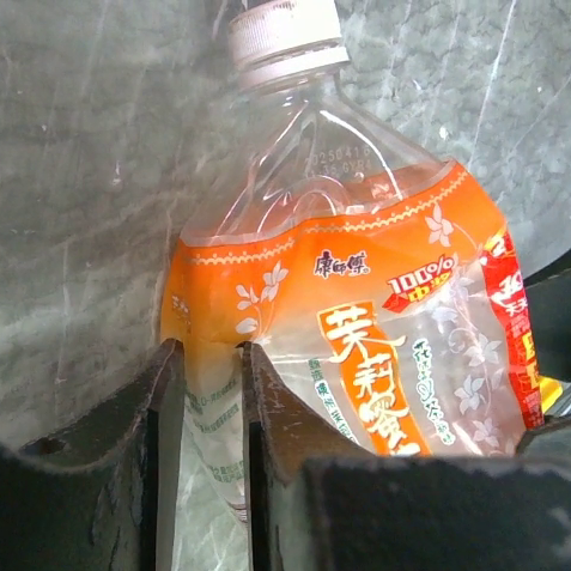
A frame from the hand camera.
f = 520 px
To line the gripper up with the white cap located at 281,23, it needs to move 0.019 metres right.
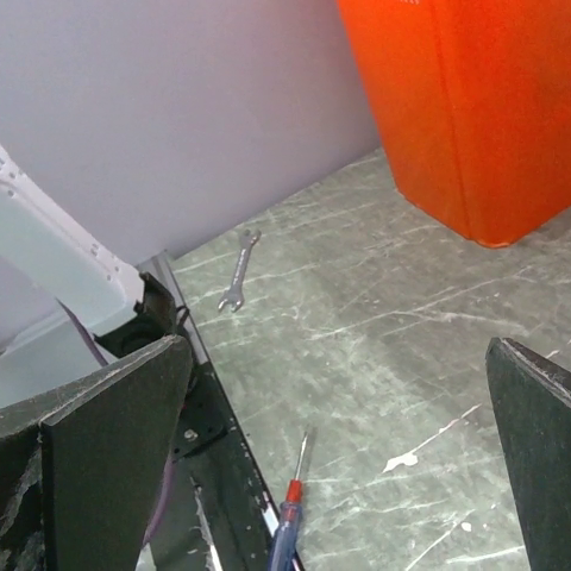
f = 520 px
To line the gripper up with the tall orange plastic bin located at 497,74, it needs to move 0.139 metres right.
